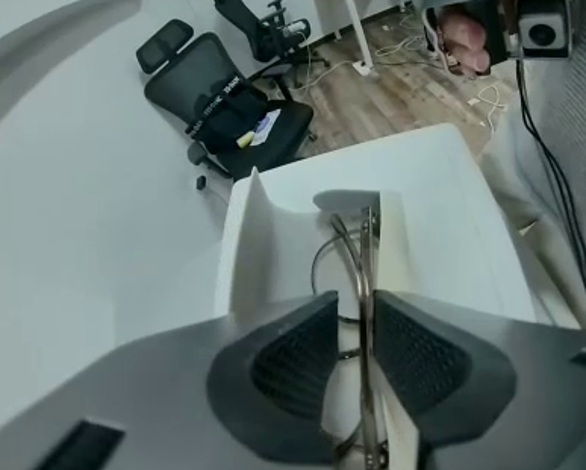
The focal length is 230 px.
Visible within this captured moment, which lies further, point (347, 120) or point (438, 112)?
point (347, 120)

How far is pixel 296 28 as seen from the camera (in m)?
1.694

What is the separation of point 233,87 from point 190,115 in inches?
12.77

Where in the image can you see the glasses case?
(391, 256)

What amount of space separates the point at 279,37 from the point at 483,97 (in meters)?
1.801

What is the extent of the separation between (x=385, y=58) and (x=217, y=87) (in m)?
1.510

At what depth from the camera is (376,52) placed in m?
1.609

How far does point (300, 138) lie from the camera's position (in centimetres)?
109.5

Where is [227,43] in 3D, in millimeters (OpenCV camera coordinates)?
(-852, -2032, 2003)

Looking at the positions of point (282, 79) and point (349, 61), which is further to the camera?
point (349, 61)

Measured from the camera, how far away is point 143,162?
1011mm

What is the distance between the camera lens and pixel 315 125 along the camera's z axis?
1.711 metres

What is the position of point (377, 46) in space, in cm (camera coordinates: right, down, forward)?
(75.4, -183.3, 162.6)

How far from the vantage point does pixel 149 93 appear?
1115 millimetres

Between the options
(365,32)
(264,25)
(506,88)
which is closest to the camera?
(506,88)

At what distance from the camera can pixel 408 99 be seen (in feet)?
4.242

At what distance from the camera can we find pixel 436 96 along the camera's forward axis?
116.7 centimetres

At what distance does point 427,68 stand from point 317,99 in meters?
1.008
